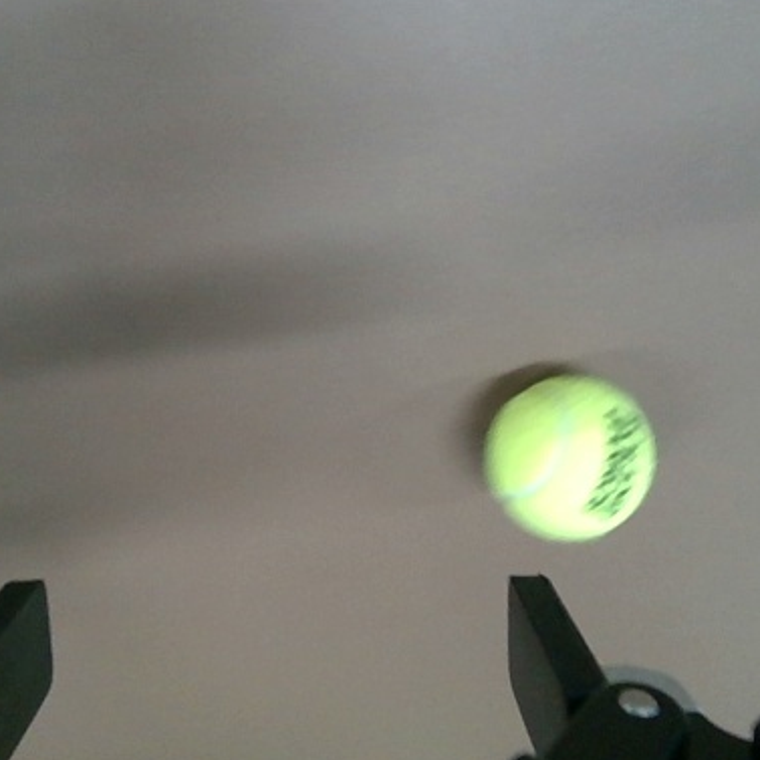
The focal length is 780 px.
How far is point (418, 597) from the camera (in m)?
0.411
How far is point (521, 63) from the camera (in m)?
0.301
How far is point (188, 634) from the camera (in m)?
0.409
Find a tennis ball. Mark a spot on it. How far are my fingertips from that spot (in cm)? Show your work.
Where the fingertips would meet: at (280, 591), depth ≈ 16.4 cm
Tennis ball: at (571, 456), depth ≈ 31.1 cm
Ahead = object depth - fingertip depth = 31.1 - 16.4 = 14.7 cm
Right of the fingertips ≈ 10.6 cm
Down from the fingertips ≈ 0.0 cm
Distance = √(ahead² + right² + down²) = √(14.7² + 10.6² + 0.0²) = 18.1 cm
